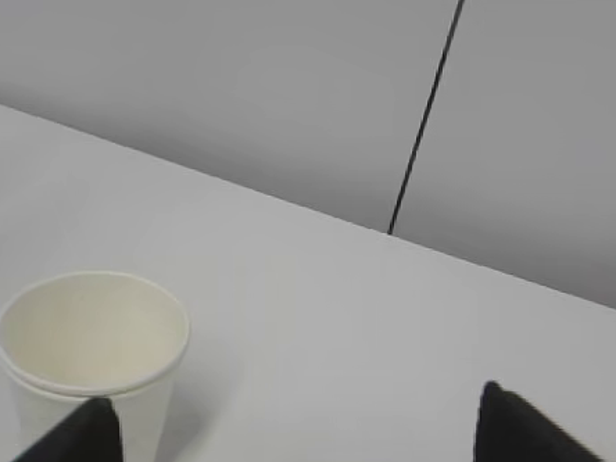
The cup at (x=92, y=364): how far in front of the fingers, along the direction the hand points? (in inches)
6.5 in.
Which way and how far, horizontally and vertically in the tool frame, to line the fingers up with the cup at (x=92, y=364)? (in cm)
Left by 8.9 cm, then down by 7.8 cm.
